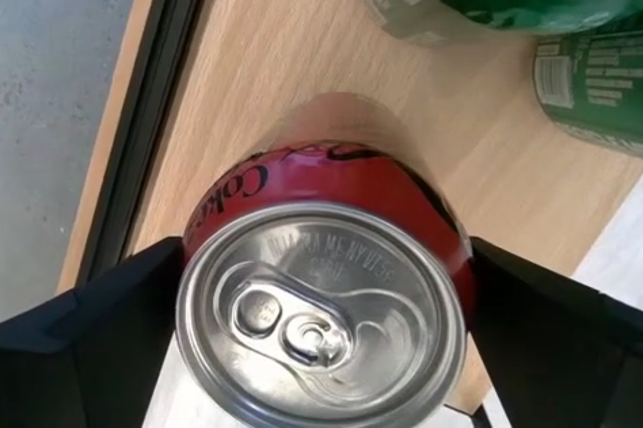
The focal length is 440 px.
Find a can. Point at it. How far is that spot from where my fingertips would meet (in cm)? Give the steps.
Where the fingertips would meet: pixel (309, 265), depth ≈ 11.0 cm
Can: pixel (326, 297), depth ≈ 8.0 cm
Forward = object depth - fingertip depth = 8.0 - 11.0 = -3.0 cm
Right of the fingertips ≈ 0.0 cm
Down from the fingertips ≈ 0.1 cm
Total distance = √(forward² + right² + down²) = √((-3.0)² + 0.0² + 0.1²) = 3.0 cm
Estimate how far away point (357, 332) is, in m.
0.08
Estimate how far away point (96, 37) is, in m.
1.01
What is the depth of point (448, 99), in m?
0.18
